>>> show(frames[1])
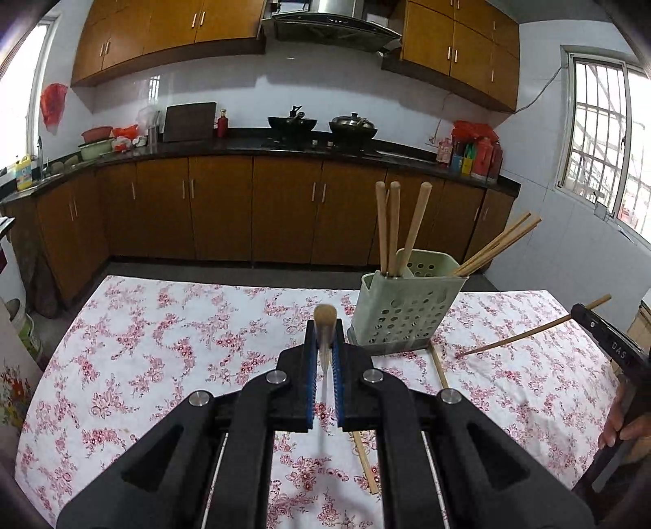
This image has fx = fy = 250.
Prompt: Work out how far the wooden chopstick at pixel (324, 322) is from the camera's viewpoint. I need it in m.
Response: 0.11

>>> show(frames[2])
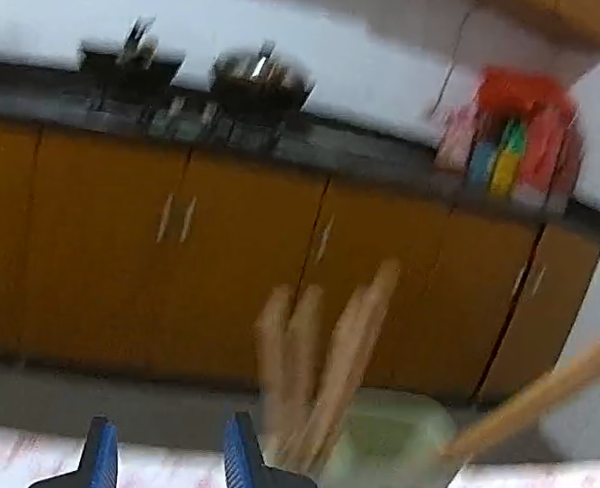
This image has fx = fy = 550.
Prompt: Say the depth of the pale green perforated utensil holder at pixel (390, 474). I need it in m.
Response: 0.28

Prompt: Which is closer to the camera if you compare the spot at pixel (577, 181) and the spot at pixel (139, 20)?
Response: spot at pixel (139, 20)

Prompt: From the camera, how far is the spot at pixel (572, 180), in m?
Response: 1.97

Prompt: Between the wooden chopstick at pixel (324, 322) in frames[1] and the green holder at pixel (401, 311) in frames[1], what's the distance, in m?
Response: 0.21

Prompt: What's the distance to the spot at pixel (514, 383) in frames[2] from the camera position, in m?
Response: 1.93

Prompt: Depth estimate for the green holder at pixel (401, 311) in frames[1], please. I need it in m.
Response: 0.30

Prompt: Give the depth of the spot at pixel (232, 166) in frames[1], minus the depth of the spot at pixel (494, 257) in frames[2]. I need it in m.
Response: -0.50

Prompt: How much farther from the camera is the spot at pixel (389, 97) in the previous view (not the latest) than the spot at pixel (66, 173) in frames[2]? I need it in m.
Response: 0.30

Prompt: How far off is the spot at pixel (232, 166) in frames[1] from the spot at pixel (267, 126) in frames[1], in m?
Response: 0.61

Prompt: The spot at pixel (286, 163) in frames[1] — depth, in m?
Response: 1.25

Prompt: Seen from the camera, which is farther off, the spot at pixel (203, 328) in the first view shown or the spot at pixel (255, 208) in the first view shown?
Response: spot at pixel (255, 208) in the first view shown

